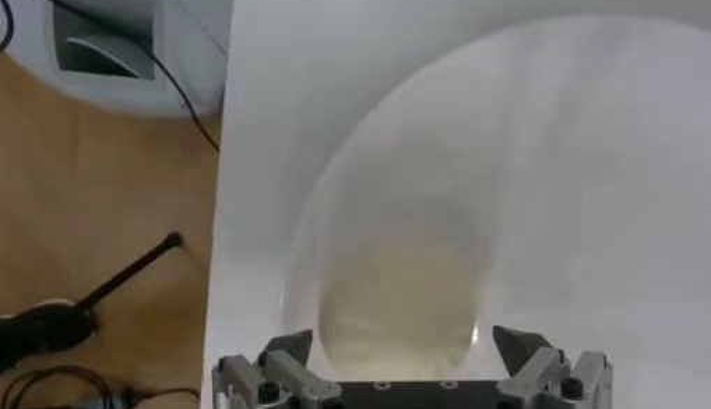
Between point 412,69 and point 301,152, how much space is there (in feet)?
0.24

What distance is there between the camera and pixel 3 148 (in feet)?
3.43

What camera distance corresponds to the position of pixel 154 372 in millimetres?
1034

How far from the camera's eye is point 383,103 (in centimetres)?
22.2

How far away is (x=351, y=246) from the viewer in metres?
0.24

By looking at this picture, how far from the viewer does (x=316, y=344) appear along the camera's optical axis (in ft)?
0.80

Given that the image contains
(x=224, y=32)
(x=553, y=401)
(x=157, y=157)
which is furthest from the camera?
(x=157, y=157)

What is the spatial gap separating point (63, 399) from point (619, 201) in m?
1.21

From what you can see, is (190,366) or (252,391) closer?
(252,391)

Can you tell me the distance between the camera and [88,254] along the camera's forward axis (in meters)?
1.04

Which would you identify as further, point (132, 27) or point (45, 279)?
point (45, 279)

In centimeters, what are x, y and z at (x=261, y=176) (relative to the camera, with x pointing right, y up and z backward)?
(-5.1, 1.5, -25.9)

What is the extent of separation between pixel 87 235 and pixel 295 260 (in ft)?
3.21

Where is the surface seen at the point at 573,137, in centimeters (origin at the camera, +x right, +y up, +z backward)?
(11.0, 3.4, -22.8)

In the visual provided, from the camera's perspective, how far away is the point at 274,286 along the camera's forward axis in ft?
0.85

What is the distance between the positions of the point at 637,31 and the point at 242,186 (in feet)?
0.69

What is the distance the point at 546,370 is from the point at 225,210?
18.3 centimetres

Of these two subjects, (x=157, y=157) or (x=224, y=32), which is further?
(x=157, y=157)

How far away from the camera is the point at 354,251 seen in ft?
0.78

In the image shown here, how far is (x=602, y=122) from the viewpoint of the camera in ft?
0.74

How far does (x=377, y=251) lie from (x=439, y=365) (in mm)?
74

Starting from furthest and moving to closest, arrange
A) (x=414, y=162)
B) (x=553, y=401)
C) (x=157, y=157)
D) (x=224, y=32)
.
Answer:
(x=157, y=157) > (x=224, y=32) > (x=414, y=162) > (x=553, y=401)

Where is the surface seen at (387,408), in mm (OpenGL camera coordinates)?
(11, -67, -146)
